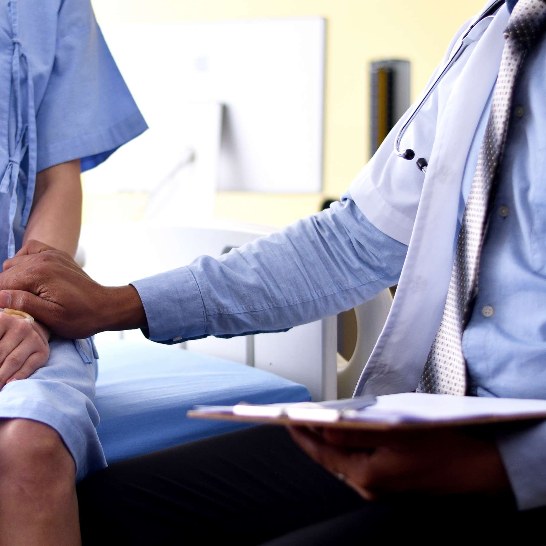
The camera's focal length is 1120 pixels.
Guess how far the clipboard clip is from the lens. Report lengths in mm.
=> 880
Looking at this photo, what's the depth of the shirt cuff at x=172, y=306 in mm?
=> 1164
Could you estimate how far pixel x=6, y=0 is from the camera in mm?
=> 1234
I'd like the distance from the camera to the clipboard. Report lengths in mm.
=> 802
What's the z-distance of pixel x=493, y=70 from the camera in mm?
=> 1092
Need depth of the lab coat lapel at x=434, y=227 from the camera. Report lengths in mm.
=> 1080
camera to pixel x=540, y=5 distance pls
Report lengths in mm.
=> 1043
